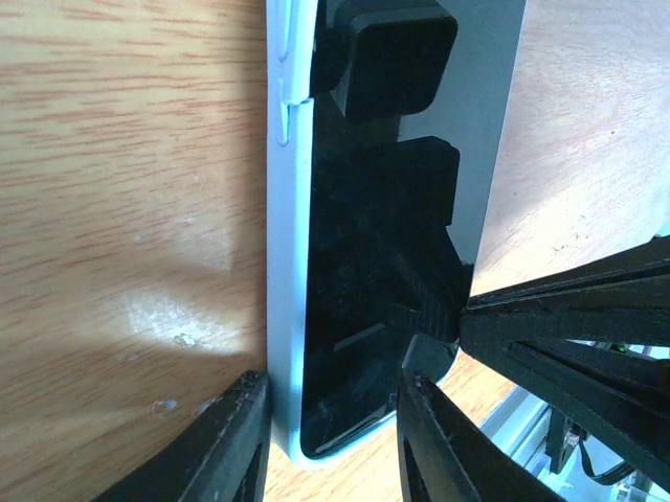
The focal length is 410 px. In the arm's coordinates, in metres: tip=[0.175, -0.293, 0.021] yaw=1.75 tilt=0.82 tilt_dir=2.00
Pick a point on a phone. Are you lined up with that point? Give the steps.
Phone: pixel (389, 89)
Spot straight below the gripper: (327, 388)
Error right in the image ≈ 0.014 m
Error up in the image ≈ 0.068 m
Image right, in the arm's axes = (cos(yaw), sin(yaw)) = (cos(1.75), sin(1.75)) = (-0.178, 0.984)
Image up, in the arm's axes = (-sin(yaw), cos(yaw)) = (-0.984, -0.178)
Move = error right × image right + error up × image up = 0.014 × (-0.178, 0.984) + 0.068 × (-0.984, -0.178) = (-0.069, 0.002) m
New position = tip + move = (0.175, -0.293) + (-0.069, 0.002) = (0.106, -0.291) m
Distance to move = √((-0.069)² + 0.002²) = 0.069 m
Lined up (within 0.02 m)? 0.069 ≥ 0.02, so no
